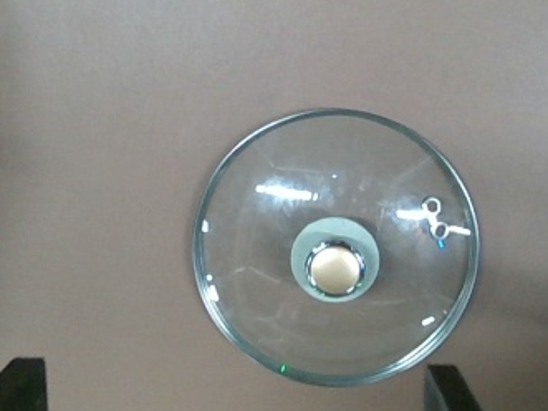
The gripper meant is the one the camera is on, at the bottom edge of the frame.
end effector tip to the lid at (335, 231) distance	0.347 metres
